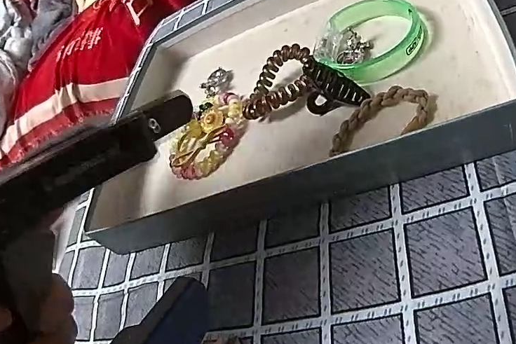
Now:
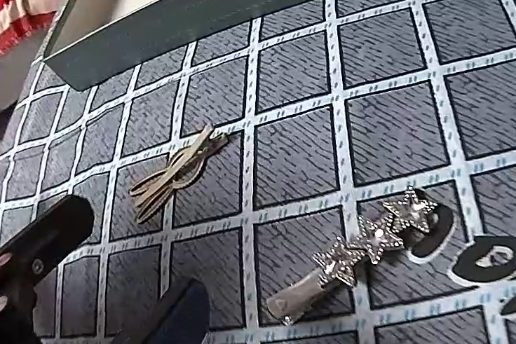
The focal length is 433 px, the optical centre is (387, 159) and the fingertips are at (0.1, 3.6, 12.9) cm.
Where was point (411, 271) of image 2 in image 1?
out of view
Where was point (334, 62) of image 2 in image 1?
[324, 284]
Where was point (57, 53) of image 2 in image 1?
[95, 231]
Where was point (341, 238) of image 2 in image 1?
out of view
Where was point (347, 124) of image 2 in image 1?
out of view
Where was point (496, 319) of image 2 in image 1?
out of view
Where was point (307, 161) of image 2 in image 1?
out of view
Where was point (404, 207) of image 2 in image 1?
out of view
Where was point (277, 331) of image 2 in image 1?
out of view
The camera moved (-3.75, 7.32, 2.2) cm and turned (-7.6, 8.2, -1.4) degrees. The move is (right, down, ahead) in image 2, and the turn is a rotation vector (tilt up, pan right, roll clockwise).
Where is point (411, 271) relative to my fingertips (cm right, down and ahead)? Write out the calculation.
In image 1: out of view, so can't triangulate
Depth by eye ≈ 13.2 cm
Right of the camera = (x - centre x) * depth / focal length = (411 - 387) * 13.2 / 433 = 0.7 cm
Down from the camera = (y - centre y) * depth / focal length = (271 - 159) * 13.2 / 433 = 3.4 cm
From the fingertips = (right, down, depth) - fingertips = (0.7, 3.4, 13.2) - (0.1, 3.6, 12.9) = (0.6, -0.2, 0.3) cm
Would closing now pinch that exact spot? yes
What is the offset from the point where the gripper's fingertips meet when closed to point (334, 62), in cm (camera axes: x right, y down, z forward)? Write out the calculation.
In image 1: (324, 284)
Lens distortion: small
With the camera's turn undone = (324, 284) rotated by (7.6, -8.2, 1.4) degrees = (259, 224)
Disparity in y = 224 - 62 = 162 px
Pixels from centre = 224 - 159 = 65 px
Depth = (focal length * move down - pixels from centre * move ahead) / disparity = (433 * 7.32 - 65 * 2.2) / 162 = (3169.56 - 143) / 162 = 3026.56 / 162 = 18.7 cm
Right of the camera ≈ -2.4 cm
Down from the camera ≈ -4.3 cm
From the fingertips = (right, down, depth) - fingertips = (-2.4, -4.3, 18.7) - (0.1, 3.6, 12.9) = (-2.5, -7.9, 5.8) cm
Would closing now pinch that exact spot? no
